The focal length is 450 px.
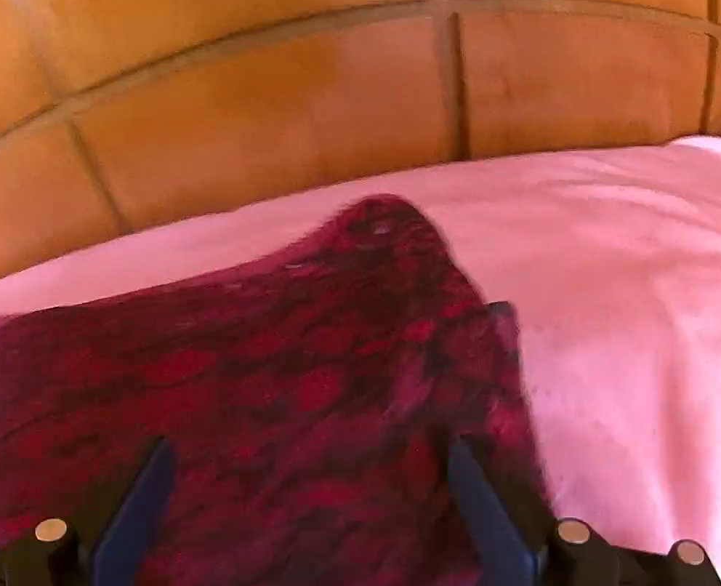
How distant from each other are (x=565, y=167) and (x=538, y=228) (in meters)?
0.132

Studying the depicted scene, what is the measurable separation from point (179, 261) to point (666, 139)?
0.644 metres

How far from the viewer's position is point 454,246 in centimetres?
32.7

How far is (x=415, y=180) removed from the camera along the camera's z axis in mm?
434

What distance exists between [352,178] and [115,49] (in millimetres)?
298

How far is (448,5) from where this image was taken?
15.09 inches

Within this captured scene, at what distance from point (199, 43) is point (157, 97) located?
73mm

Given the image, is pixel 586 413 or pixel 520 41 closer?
pixel 586 413

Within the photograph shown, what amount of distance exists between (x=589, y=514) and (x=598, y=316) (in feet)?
0.419

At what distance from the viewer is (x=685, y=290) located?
23.9 centimetres

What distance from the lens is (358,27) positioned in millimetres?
392

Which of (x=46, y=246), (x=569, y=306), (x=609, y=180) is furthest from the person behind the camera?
(x=46, y=246)

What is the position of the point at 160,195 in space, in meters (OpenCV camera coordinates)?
(-0.227, -0.117, 0.475)

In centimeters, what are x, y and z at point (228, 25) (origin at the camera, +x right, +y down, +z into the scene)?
(-11.9, -26.4, 36.8)

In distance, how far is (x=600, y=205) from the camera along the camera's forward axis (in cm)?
34.5

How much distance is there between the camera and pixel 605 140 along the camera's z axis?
1.640 ft

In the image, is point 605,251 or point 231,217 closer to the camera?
point 605,251

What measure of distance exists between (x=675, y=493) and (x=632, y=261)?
0.175m

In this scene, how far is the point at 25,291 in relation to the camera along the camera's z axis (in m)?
0.384

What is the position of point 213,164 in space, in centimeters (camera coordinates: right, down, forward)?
(-15.9, -14.4, 46.3)

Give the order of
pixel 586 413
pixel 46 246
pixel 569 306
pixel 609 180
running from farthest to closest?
pixel 46 246
pixel 609 180
pixel 569 306
pixel 586 413

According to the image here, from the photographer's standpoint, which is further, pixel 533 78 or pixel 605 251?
pixel 533 78

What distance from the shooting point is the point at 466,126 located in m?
0.474
